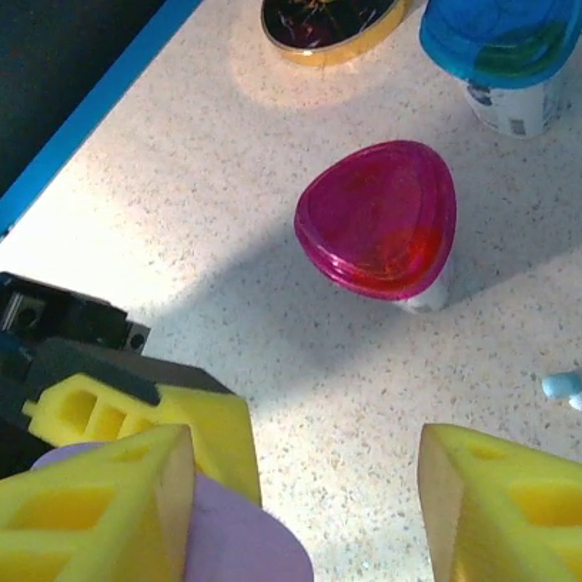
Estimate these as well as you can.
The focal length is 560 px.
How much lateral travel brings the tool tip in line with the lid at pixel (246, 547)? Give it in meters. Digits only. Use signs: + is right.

-0.011

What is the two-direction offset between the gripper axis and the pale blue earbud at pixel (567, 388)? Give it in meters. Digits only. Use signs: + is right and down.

(+0.156, +0.147)

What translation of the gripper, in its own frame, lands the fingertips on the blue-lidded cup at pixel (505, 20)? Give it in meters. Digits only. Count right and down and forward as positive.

(+0.123, -0.046, +0.294)

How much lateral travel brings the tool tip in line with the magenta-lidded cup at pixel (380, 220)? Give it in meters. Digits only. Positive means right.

+0.044

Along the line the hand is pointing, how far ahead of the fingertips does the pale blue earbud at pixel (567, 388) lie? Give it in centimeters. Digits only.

18.7

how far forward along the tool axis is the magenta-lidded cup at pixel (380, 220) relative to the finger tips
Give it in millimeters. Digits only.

222

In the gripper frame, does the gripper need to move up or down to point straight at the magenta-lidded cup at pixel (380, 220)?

down

